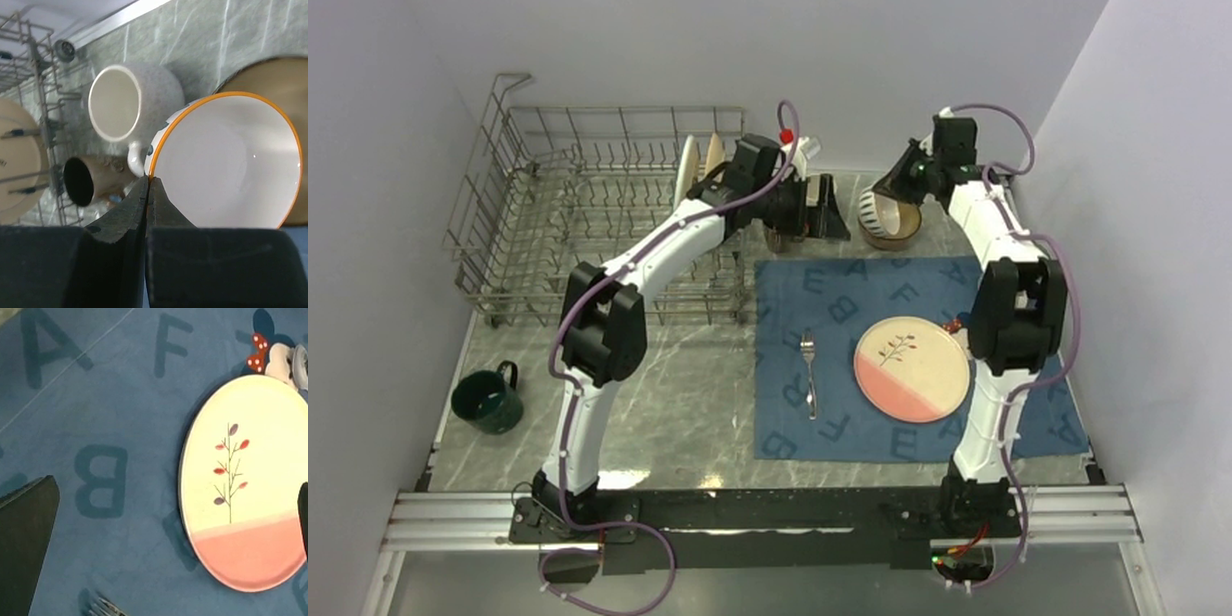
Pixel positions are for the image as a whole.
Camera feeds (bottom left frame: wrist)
Query: What distance separates the placemat located at (64, 394) from the camera?
A. 0.188m
B. 0.311m
Result: B.
Query: What distance separates pixel (212, 421) from the camera?
A. 0.380m
B. 0.744m
Result: A.
Query: What distance separates pixel (36, 571) from the camera?
A. 0.014m
B. 0.065m
C. 0.030m
D. 0.140m
Result: D.
Query: What distance separates pixel (146, 535) from the camera?
A. 0.240m
B. 0.115m
C. 0.347m
D. 0.166m
Result: C.
Query: What distance separates pixel (179, 537) from the camera?
A. 0.366m
B. 0.254m
C. 0.527m
D. 0.176m
Result: A.
Query: What distance separates pixel (281, 451) from the camera?
A. 0.238m
B. 0.786m
C. 0.432m
Result: C.
Query: Compute the depth of pixel (271, 342) in camera coordinates.
A. 0.431m
B. 0.777m
C. 0.239m
Result: A.
